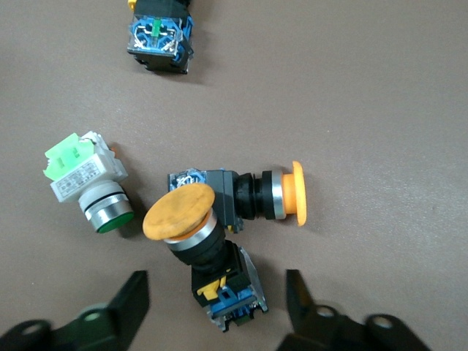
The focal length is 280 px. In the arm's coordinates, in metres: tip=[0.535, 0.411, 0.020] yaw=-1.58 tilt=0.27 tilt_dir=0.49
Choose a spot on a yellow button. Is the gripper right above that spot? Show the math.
Yellow button: at (208, 256)
Going straight down, the gripper lands at: (216, 279)
Error right in the image ≈ 0.002 m
Error up in the image ≈ 0.018 m
Image right, in the arm's axes = (cos(yaw), sin(yaw)) = (cos(-1.58), sin(-1.58)) = (-0.009, -1.000)
Image up, in the arm's axes = (-sin(yaw), cos(yaw)) = (1.000, -0.009)
Move = error right × image right + error up × image up = 0.002 × (-0.009, -1.000) + 0.018 × (1.000, -0.009) = (0.018, -0.002) m
Goal = tip + move = (0.535, 0.411) + (0.018, -0.002) = (0.553, 0.409) m
Distance to move = √(0.018² + (-0.002)²) = 0.018 m
Lined up (within 0.02 m)? 0.018 < 0.02, so yes
